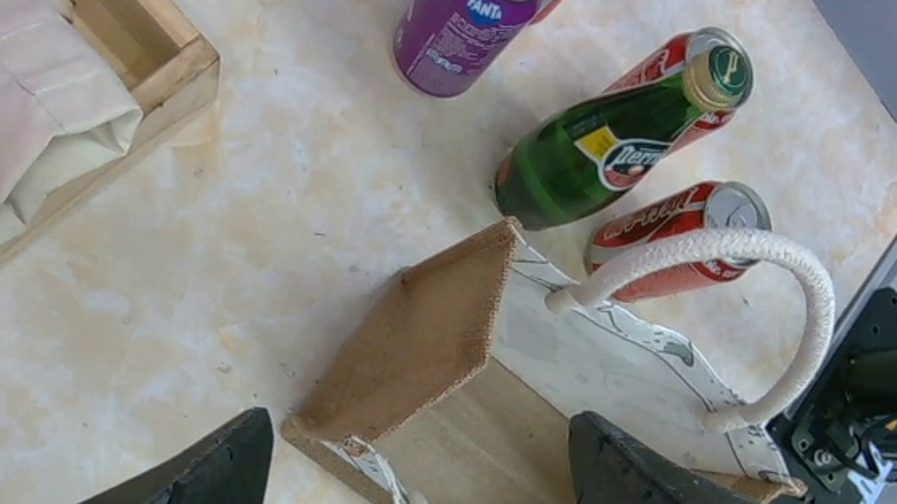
Prompt: Which object has the greater depth, the canvas bag at (10, 108) or the purple can at (471, 7)?
Response: purple can

Prompt: how wide would u say the green bottle at (586, 156) is
Report lengths in mm. A rough figure will do.
Response: 50

Prompt: How far from the Coke can at (707, 205) is the green bottle at (586, 156)? Report lengths in mm. A rough figure will do.
Response: 82

